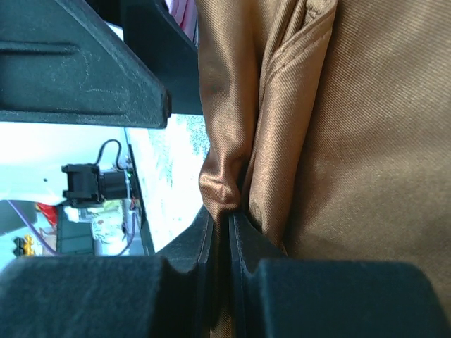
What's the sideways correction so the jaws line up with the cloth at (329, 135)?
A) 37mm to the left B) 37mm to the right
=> B)
